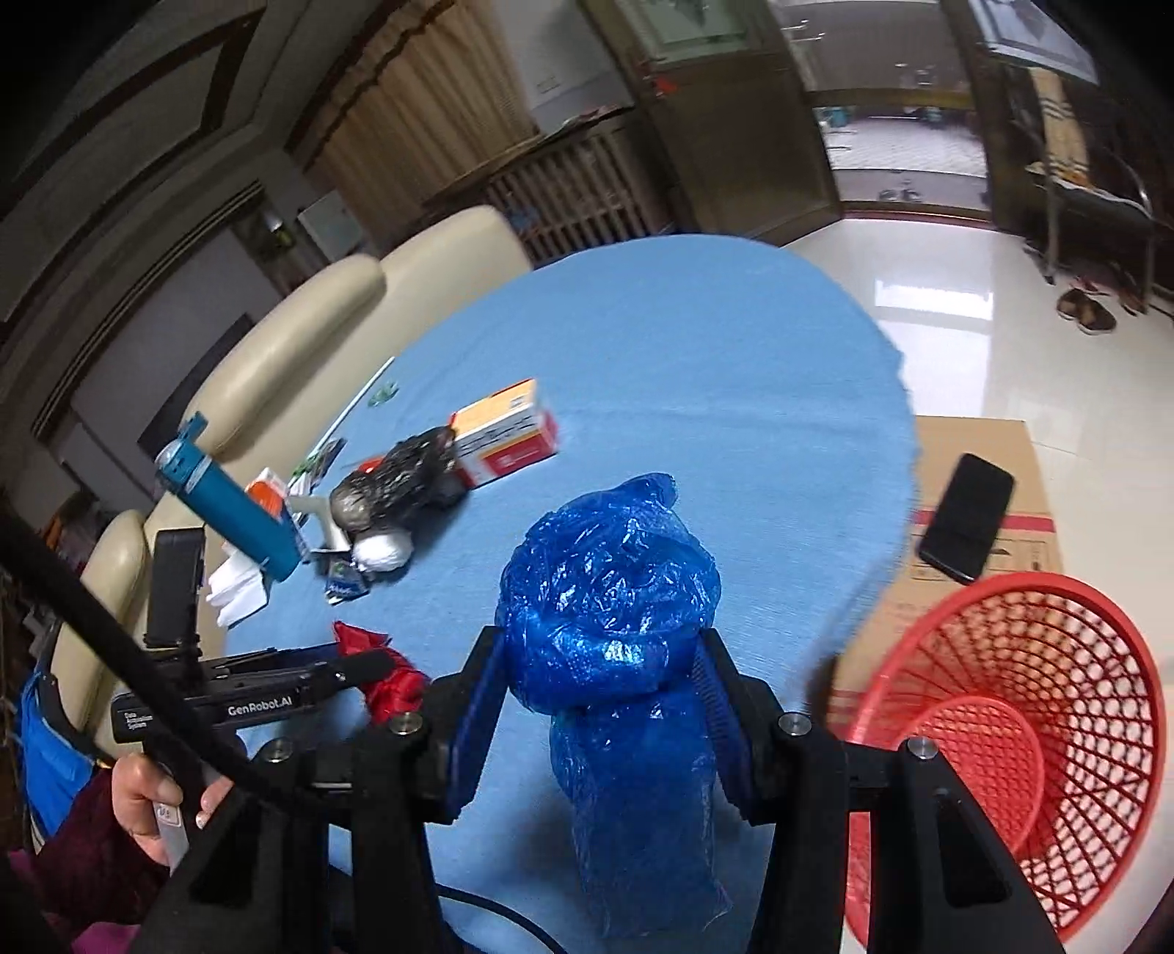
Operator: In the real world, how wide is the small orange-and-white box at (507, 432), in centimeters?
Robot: 8.0
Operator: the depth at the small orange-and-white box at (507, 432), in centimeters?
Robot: 32.9
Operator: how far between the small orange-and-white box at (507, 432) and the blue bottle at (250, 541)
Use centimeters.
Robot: 35.2
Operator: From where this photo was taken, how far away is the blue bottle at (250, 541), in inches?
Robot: 16.1
